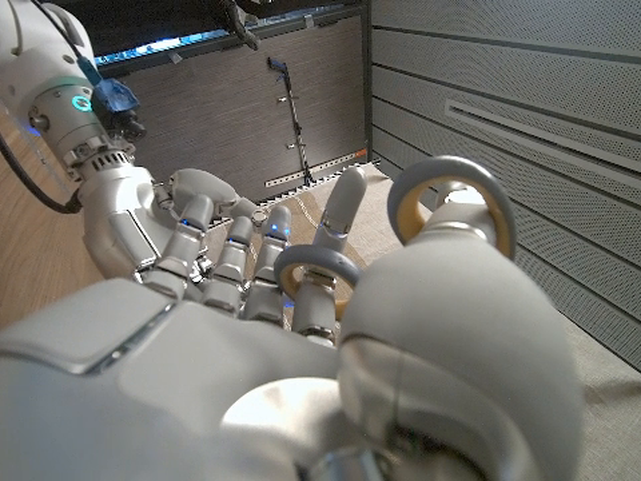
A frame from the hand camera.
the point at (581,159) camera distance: 118.3 centimetres
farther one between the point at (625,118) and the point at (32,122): The point at (625,118)
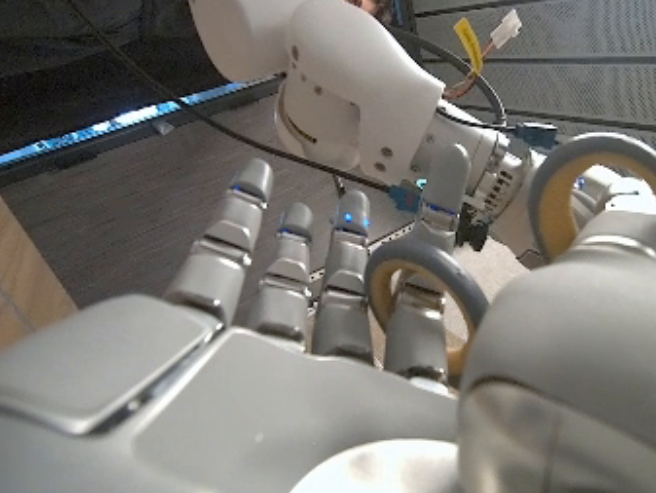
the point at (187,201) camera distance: 198.4 centimetres
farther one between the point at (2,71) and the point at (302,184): The point at (302,184)
